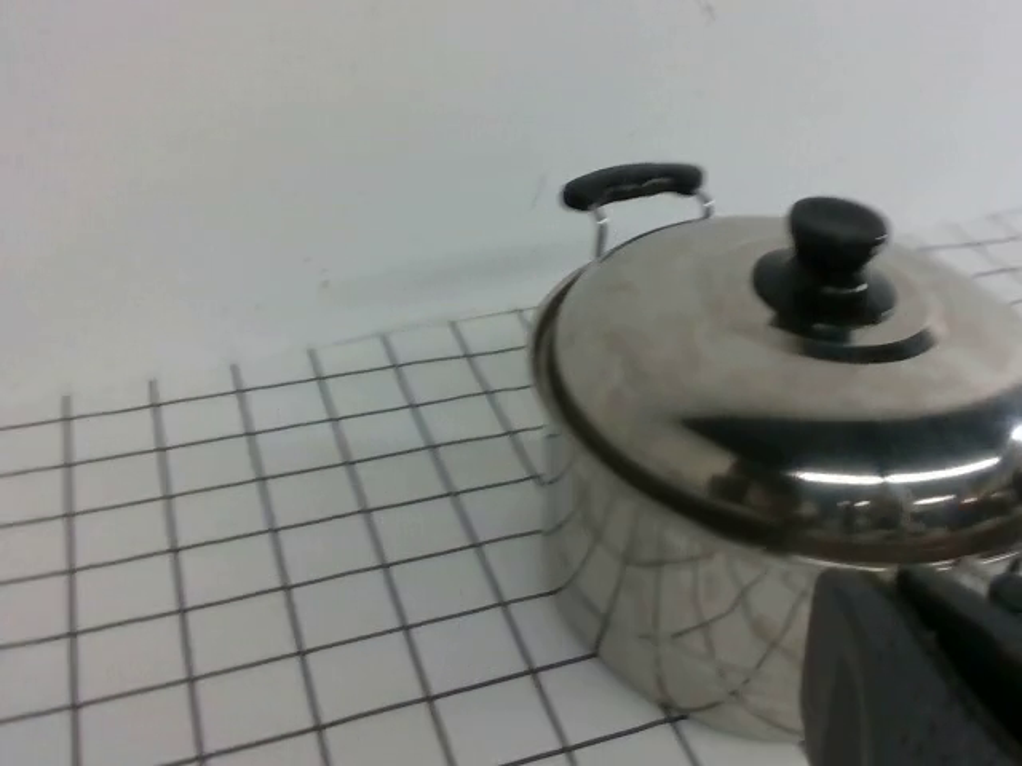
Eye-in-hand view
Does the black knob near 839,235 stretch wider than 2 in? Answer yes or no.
No.
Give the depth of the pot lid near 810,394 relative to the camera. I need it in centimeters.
34.4 cm.
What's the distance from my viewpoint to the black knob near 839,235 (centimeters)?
35.7 cm.
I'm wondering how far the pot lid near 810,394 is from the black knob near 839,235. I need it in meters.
0.062 m.
